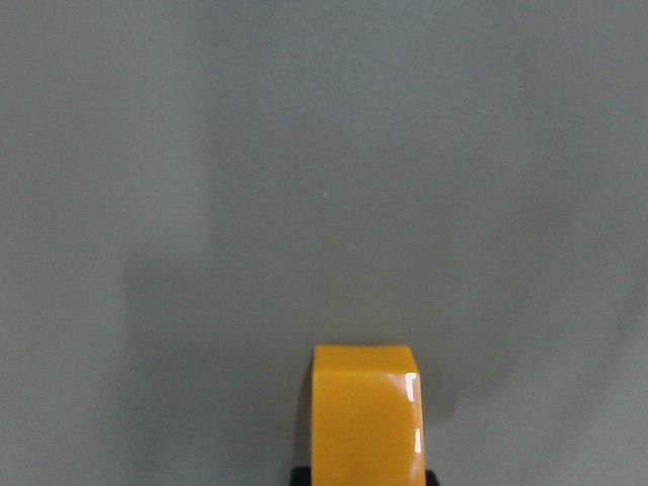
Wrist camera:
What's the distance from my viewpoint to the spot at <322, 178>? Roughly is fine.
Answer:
144 mm
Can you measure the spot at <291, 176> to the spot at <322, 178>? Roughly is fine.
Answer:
10 mm
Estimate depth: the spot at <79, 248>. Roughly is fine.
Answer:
145 mm
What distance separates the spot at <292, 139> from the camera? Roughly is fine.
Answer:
142 mm
